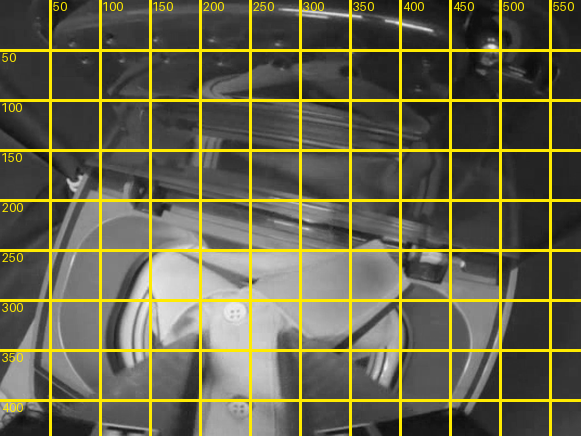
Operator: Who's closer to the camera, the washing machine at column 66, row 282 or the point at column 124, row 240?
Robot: washing machine at column 66, row 282
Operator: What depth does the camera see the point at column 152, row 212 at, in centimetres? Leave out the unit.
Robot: 22.6
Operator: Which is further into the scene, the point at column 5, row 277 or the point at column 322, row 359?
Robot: point at column 5, row 277
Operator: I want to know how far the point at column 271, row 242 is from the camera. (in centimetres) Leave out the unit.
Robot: 22.6
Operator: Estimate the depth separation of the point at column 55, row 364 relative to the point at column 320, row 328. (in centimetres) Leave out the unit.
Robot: 5.3
